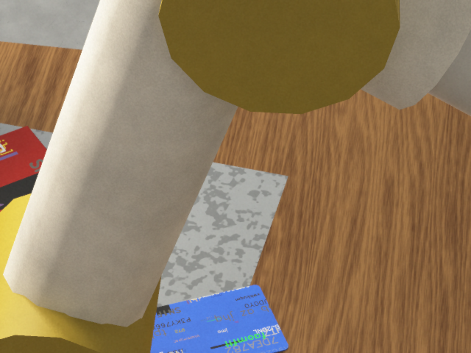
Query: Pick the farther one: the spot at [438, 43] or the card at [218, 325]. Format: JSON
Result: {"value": "card at [218, 325]"}
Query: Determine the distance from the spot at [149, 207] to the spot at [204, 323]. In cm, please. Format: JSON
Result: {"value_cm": 28.7}
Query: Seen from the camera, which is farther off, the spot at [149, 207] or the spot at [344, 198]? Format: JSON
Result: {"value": "spot at [344, 198]"}
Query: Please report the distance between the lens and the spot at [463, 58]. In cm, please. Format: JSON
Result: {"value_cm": 60.4}
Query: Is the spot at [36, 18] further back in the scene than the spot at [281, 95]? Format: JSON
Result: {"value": true}
